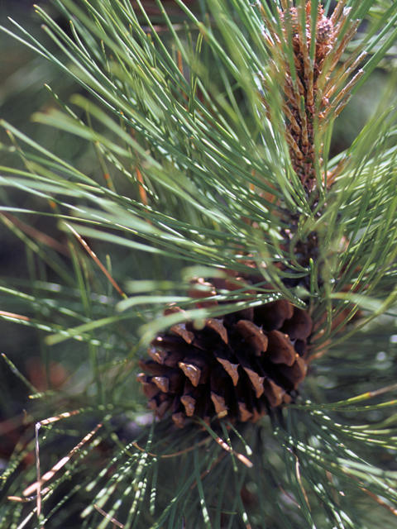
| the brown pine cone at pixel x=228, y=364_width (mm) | 61 |
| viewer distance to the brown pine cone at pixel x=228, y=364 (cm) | 25.9 |
